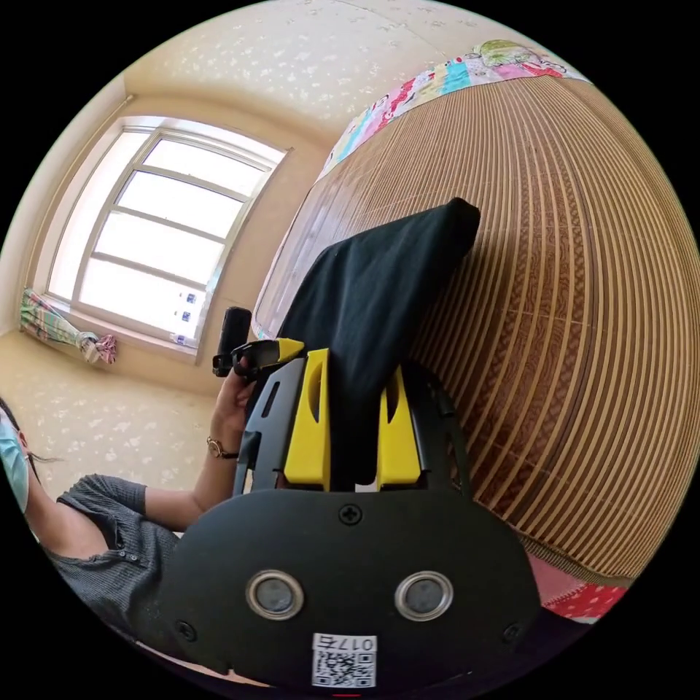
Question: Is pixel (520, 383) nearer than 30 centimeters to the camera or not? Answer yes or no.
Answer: yes

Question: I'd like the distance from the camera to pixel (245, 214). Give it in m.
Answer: Approximately 1.185 meters.

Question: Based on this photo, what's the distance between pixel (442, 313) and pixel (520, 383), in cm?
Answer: 9.2 centimeters or so.

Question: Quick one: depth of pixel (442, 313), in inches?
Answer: About 6.8 inches from the camera.

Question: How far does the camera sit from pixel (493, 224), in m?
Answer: 0.139 meters, roughly.

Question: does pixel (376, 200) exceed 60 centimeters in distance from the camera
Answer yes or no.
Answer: no

